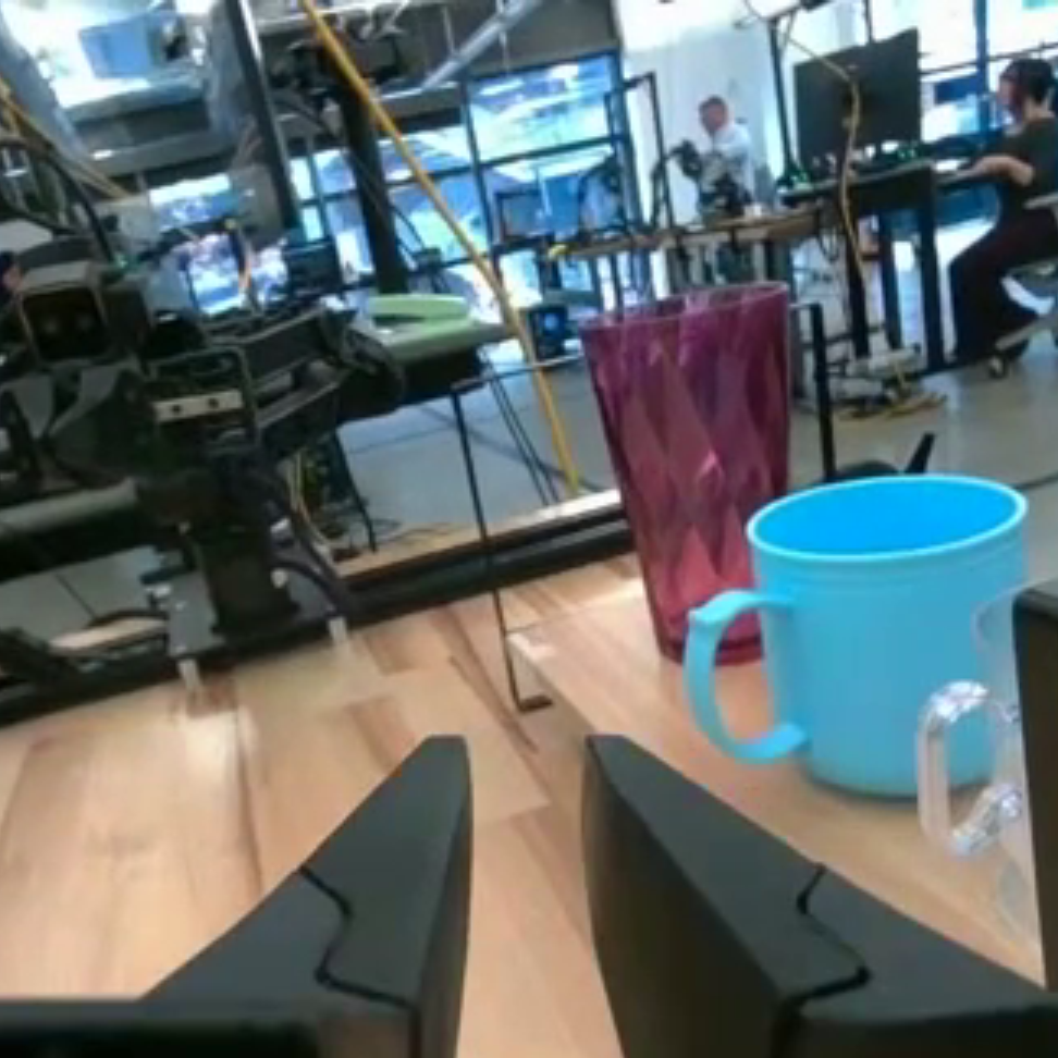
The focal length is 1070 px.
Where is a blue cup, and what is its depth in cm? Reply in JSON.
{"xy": [857, 638], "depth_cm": 33.3}
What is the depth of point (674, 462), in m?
0.473
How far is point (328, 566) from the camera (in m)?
0.771
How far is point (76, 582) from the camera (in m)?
1.036
